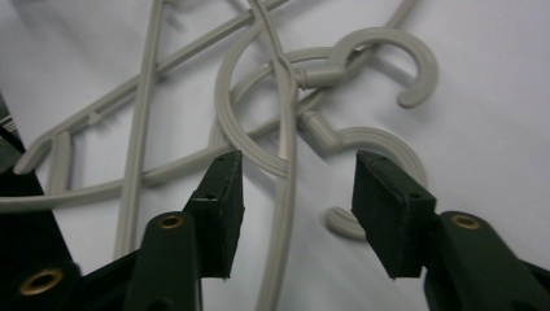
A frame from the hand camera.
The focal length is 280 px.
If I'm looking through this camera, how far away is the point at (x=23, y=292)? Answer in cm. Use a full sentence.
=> The distance from the camera to the point at (x=23, y=292) is 5.2 centimetres.
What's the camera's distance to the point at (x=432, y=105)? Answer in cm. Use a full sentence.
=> The depth of the point at (x=432, y=105) is 17.6 centimetres.
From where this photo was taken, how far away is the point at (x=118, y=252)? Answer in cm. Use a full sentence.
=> The range from the camera to the point at (x=118, y=252) is 14.3 centimetres.
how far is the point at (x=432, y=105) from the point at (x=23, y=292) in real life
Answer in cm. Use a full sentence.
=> As the crow flies, the point at (x=23, y=292) to the point at (x=432, y=105) is 20.0 centimetres.
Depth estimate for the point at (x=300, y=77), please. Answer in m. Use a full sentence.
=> In this image, the depth of the point at (x=300, y=77) is roughly 0.169 metres.
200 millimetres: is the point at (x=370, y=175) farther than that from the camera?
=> No.
